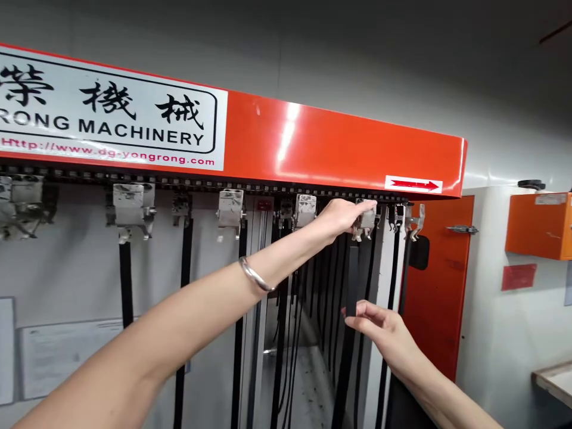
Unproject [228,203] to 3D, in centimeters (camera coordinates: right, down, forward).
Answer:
(-7.0, -1.8, 26.3)

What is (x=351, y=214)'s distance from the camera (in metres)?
0.24

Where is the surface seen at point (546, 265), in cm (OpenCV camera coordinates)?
(119.4, 31.8, 66.1)

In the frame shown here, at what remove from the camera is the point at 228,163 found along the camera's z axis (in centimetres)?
27.6

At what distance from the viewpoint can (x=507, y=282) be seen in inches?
26.07

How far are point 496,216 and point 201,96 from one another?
3.633 feet

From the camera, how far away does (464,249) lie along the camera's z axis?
77.6 cm

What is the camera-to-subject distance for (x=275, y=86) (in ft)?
4.87

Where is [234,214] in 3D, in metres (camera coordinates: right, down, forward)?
(-0.064, -0.001, 0.267)

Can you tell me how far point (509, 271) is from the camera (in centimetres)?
65.4

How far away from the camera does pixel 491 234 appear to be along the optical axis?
676mm

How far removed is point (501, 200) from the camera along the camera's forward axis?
0.66m

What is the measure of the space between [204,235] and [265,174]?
347 millimetres

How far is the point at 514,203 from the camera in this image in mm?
626

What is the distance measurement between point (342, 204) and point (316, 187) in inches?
2.64

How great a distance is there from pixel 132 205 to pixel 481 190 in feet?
3.74

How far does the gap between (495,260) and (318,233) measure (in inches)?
39.56
